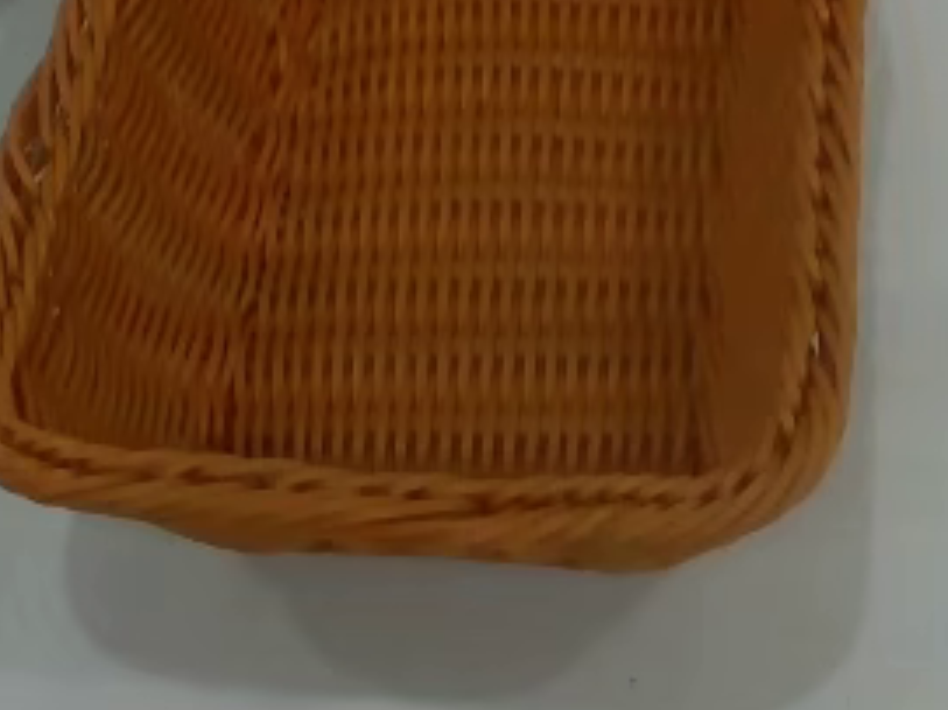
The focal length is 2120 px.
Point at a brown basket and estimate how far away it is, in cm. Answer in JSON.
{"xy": [425, 204], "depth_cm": 57.2}
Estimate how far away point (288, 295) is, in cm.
56.2
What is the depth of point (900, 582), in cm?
51.0
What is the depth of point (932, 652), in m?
0.500
